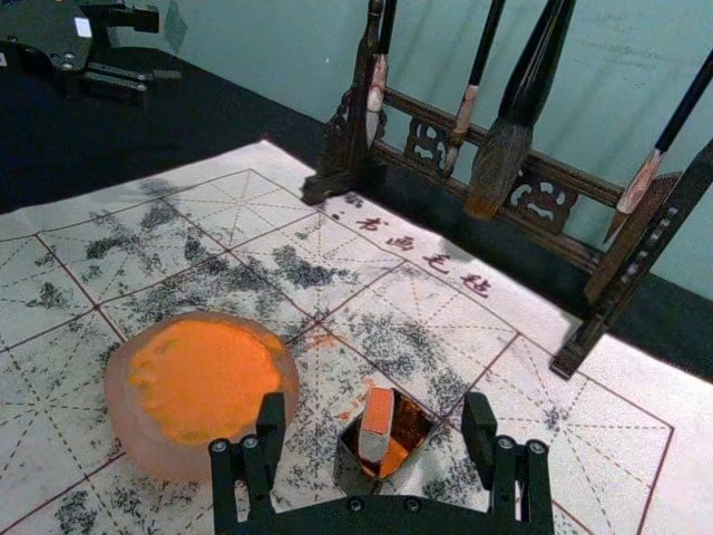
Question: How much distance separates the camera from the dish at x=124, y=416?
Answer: around 20.8 cm

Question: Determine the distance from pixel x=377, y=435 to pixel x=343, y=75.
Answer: around 47.1 cm

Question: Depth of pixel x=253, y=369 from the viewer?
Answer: around 23.5 cm

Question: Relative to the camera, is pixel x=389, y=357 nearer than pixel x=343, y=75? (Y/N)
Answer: Y

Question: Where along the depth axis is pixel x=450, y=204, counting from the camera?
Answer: around 43.0 cm

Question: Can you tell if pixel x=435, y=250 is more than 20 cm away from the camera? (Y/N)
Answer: Y

